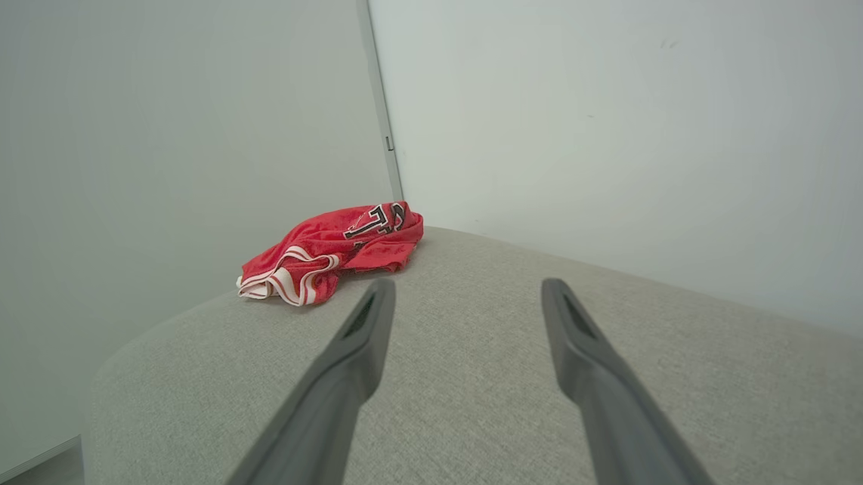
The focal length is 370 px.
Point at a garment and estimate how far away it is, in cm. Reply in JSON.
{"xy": [359, 239], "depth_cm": 48.3}
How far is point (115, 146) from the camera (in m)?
0.59
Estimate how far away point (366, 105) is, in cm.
87.6
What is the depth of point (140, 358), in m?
0.38
